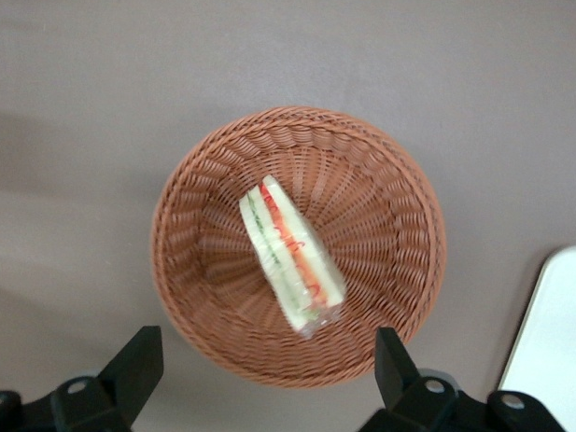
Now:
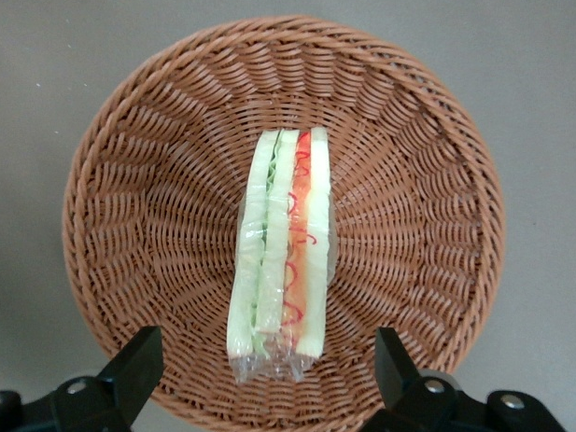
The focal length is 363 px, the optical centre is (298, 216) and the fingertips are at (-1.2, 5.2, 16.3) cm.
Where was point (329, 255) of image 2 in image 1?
[315, 246]
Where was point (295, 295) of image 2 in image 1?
[309, 280]
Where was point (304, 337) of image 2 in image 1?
[328, 296]
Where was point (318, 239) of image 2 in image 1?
[304, 241]
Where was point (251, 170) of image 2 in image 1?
[247, 227]
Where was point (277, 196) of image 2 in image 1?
[269, 233]
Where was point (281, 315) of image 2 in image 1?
[309, 295]
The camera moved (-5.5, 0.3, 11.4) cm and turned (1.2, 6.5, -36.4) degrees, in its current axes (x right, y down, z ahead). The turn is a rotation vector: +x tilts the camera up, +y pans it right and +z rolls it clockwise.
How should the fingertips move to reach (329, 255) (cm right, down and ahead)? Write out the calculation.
In image 1: (315, 246)
Lens distortion: small
With the camera's turn undone = (315, 246) rotated by (-1.2, -6.5, 36.4) degrees = (253, 245)
Disparity in x = 253 - 329 = -76 px
Pixels from centre = 253 - 298 = -45 px
Depth = (focal length · move right - pixels from centre · move ahead) / disparity = (363 · (-5.5) - (-45) · 11.4) / (-76) = (-1996.5 - (-513)) / (-76) = -1483.5 / (-76) = 19.5 cm
Right of the camera = (x - centre x) · depth / focal length = (329 - 298) · 19.5 / 363 = 1.7 cm
Down from the camera = (y - centre y) · depth / focal length = (255 - 216) · 19.5 / 363 = 2.1 cm
From the fingertips = (right, down, depth) - fingertips = (1.7, 2.1, 19.5) - (-1.2, 5.2, 16.3) = (2.9, -3.1, 3.2) cm
Is that point where the fingertips would close? no
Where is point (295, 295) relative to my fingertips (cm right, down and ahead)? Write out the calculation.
In image 1: (309, 280)
Lens distortion: small
With the camera's turn undone = (309, 280) rotated by (-1.2, -6.5, 36.4) degrees = (227, 269)
Disparity in x = 227 - 295 = -68 px
Pixels from centre = 227 - 298 = -71 px
Depth = (focal length · move right - pixels from centre · move ahead) / disparity = (363 · (-5.5) - (-71) · 11.4) / (-68) = (-1996.5 - (-809.4)) / (-68) = -1187.1 / (-68) = 17.5 cm
Right of the camera = (x - centre x) · depth / focal length = (295 - 298) · 17.5 / 363 = -0.1 cm
Down from the camera = (y - centre y) · depth / focal length = (295 - 216) · 17.5 / 363 = 3.8 cm
From the fingertips = (right, down, depth) - fingertips = (-0.1, 3.8, 17.5) - (-1.2, 5.2, 16.3) = (1.1, -1.4, 1.2) cm
Is that point where the fingertips would close? maybe
